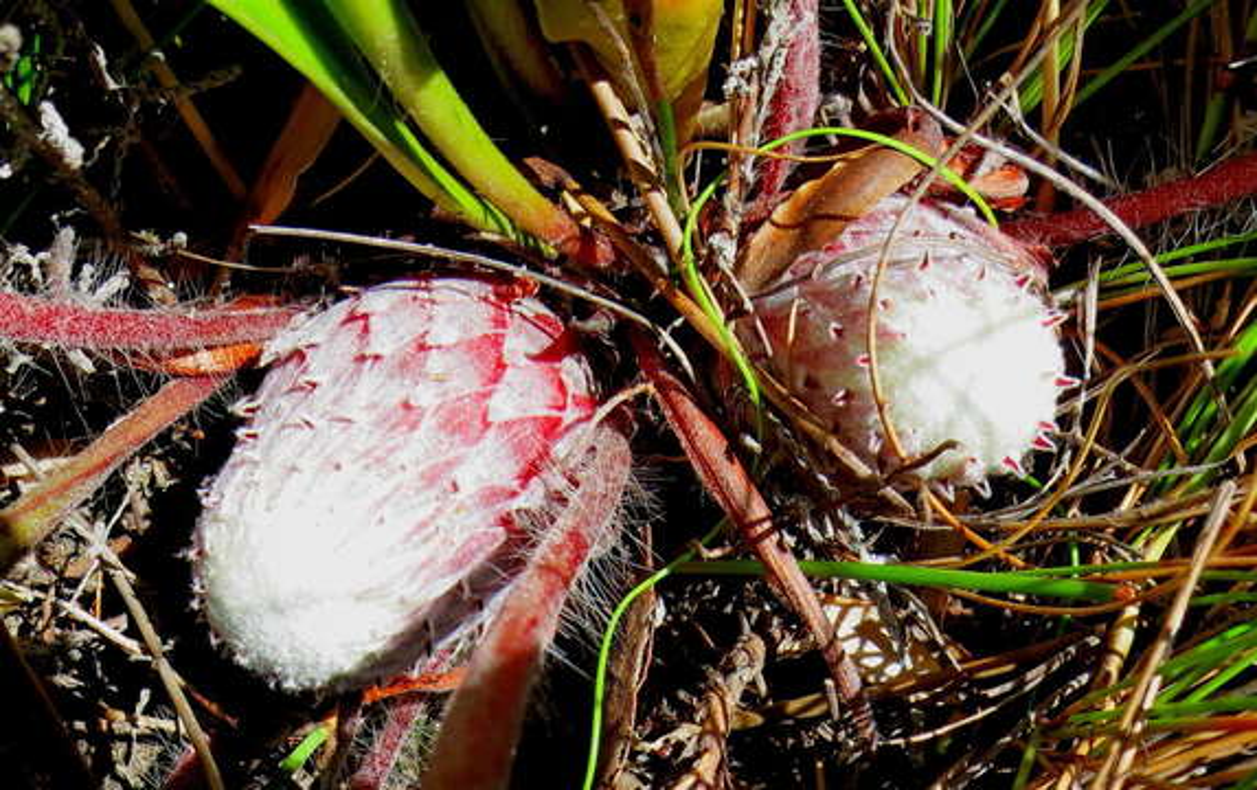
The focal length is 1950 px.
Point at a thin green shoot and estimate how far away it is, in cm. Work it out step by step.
Position in the image: (918, 578)
Edges: (681, 565), (1115, 591)
Span in the image = sqrt((1115 - 681)**2 + (591 - 565)**2) = 435 px
Actual span ~ 3.0 cm
Distance from the camera = focal length * actual span / span in the image = 1950 * 3.0 / 435 = 13.4 cm
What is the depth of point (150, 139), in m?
0.144
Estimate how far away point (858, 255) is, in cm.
13.4
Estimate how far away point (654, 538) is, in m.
0.151
